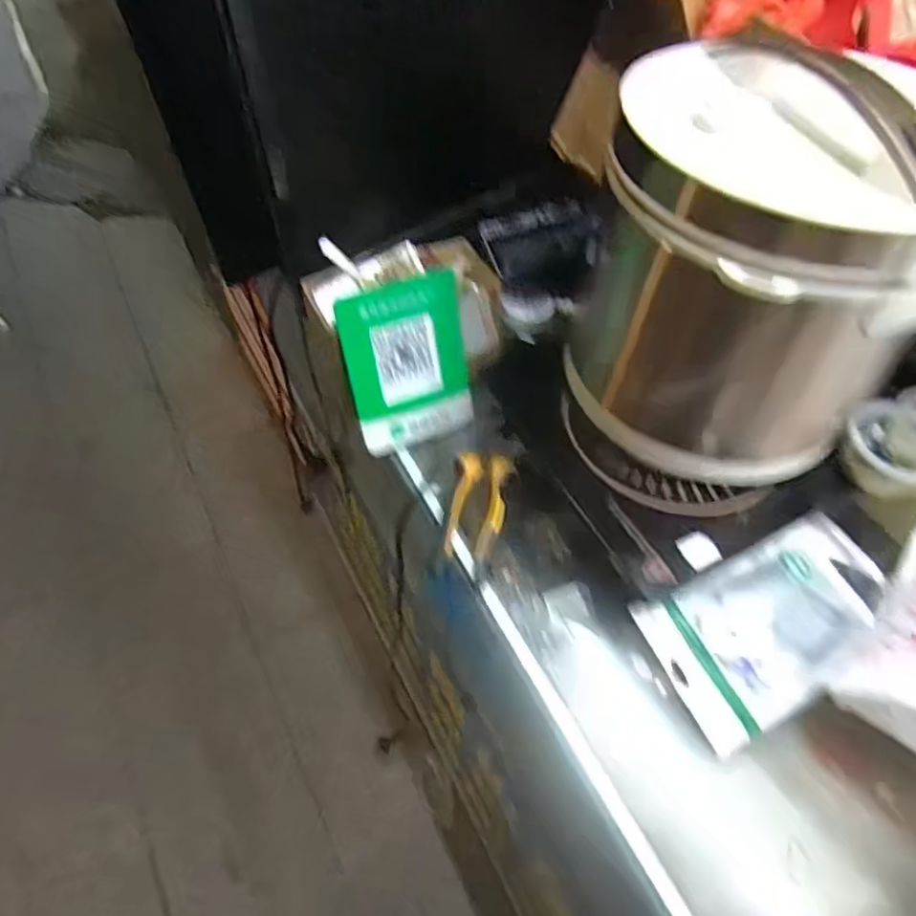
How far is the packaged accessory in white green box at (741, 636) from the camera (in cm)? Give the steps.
Edge pixels: (672, 687), (879, 567)
Real size ≈ 19.3 cm
Size in the image = √((879 - 672)² + (687 - 567)²) = 239 px
Focal length ≈ 630 px
Depth = focal length · real size / size in the image = 630 · 19.3 / 239 = 50.9 cm
